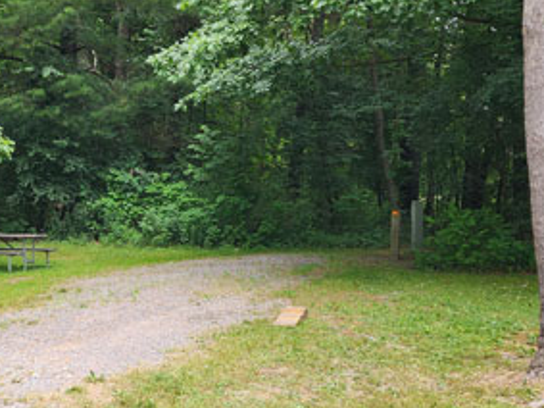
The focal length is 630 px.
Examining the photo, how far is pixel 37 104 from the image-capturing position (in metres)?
17.8

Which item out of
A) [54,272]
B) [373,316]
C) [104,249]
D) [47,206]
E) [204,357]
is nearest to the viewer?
[204,357]

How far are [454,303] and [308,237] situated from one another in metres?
8.63

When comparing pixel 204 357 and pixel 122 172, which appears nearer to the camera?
pixel 204 357

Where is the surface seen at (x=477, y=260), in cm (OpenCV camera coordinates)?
(351, 106, 1179)

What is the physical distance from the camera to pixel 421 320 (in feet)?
24.5

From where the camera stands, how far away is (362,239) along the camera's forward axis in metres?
17.2

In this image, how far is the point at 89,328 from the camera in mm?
6989

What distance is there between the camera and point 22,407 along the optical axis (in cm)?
443

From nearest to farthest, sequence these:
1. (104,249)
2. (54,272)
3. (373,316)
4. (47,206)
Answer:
(373,316)
(54,272)
(104,249)
(47,206)

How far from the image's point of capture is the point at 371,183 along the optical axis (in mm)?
19793

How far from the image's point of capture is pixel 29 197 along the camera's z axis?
60.0 ft

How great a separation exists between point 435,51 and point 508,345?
11.0 meters

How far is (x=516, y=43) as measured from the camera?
463 inches

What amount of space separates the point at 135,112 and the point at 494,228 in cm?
999

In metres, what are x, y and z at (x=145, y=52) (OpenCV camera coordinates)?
(-3.97, -4.59, 19.50)

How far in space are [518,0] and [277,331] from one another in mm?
6630

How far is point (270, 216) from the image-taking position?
17037 millimetres

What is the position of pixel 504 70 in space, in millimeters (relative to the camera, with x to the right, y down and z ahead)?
(3619, -2074, 11270)

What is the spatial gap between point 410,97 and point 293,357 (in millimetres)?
12108

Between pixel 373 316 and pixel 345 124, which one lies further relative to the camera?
pixel 345 124

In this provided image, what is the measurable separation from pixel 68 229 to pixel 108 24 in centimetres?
632

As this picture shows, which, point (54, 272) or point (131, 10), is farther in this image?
point (131, 10)
